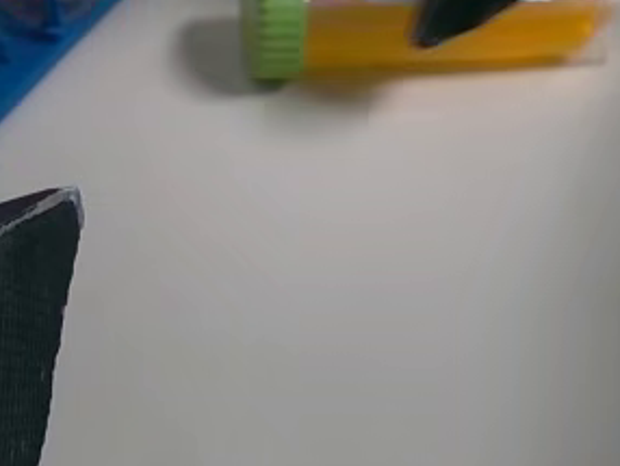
Question: How far away from the viewer does point (1, 131) sit? (in millimeters) No need to be exact.
Answer: 222

Question: Estimate the distance from the camera to point (42, 243). (in millimeters) No need to be exact.
Answer: 88

Question: Find the distance between point (328, 167) and the camera. (in millimeters) No need to be exact.
Answer: 224

Question: Point (246, 133) is how far from the camera? (in millimeters) No need to be exact.
Answer: 230

Question: What's the distance to point (89, 18) from the camera position? (in millimeters) No need to be exact.
Answer: 247

Question: how far is it point (328, 167) to point (618, 165)
(in millimeters) No need to be exact.
Answer: 81

